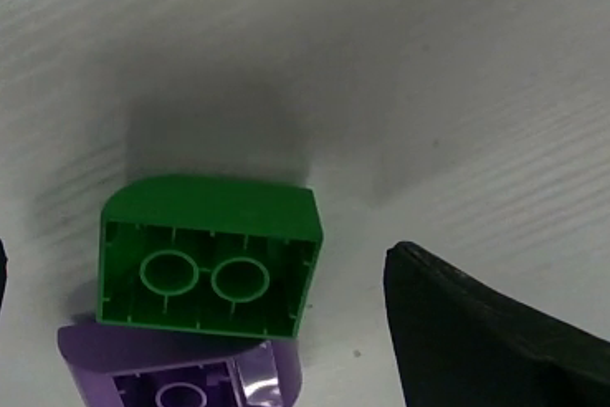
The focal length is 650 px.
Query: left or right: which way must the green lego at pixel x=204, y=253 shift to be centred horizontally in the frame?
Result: right
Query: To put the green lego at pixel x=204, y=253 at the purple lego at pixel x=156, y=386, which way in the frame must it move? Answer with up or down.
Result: down
